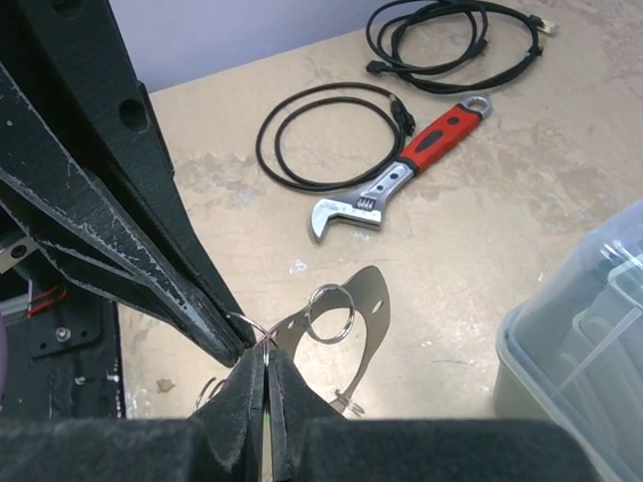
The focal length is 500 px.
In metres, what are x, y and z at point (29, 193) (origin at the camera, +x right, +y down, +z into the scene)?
(-0.077, -0.013, 0.123)

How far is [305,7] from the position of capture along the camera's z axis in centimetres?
66.1

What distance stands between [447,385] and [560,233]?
0.605 feet

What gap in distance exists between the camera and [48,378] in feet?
1.391

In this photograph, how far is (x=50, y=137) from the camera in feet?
0.403

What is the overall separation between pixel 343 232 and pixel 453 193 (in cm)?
11.8

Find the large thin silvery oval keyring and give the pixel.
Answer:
(361, 318)

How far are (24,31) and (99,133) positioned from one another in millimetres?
30

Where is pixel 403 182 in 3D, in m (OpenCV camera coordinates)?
(0.082, -0.059, 0.516)

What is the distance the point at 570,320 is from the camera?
0.253m

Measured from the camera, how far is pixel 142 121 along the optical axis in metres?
0.139

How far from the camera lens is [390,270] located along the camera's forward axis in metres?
0.467

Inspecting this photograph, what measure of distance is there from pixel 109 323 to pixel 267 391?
40.2 centimetres

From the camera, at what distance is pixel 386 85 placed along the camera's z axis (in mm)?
613

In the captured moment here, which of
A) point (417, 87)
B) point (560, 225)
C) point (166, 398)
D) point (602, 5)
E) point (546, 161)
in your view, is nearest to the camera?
point (166, 398)

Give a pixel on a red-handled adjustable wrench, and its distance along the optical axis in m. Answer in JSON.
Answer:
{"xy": [399, 178], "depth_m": 0.514}

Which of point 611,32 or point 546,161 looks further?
point 611,32

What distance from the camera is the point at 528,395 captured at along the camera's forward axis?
295mm

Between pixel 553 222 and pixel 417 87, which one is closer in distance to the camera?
pixel 553 222
